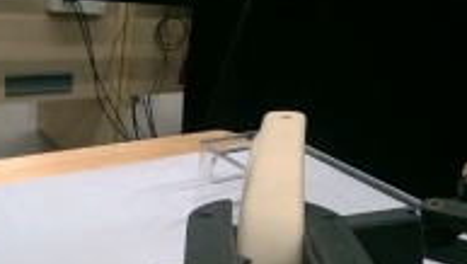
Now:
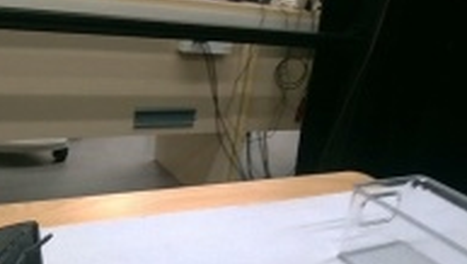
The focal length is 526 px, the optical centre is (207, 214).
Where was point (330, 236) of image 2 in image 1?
[185, 195]
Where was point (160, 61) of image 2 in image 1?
[30, 22]
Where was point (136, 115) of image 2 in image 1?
[8, 81]
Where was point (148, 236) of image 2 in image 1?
out of view
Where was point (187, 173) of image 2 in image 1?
[70, 141]
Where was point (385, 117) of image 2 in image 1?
[264, 77]
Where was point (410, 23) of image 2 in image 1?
out of view
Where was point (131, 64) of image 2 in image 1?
out of view
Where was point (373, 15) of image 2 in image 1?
out of view
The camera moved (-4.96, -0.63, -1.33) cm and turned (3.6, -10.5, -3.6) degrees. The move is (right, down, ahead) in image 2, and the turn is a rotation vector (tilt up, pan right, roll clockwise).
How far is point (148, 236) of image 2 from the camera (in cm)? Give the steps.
Match in image 1: out of view, so can't triangulate
Depth: about 48.6 cm
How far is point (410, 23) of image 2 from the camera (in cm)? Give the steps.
Match in image 1: out of view, so can't triangulate
Depth: about 143.5 cm
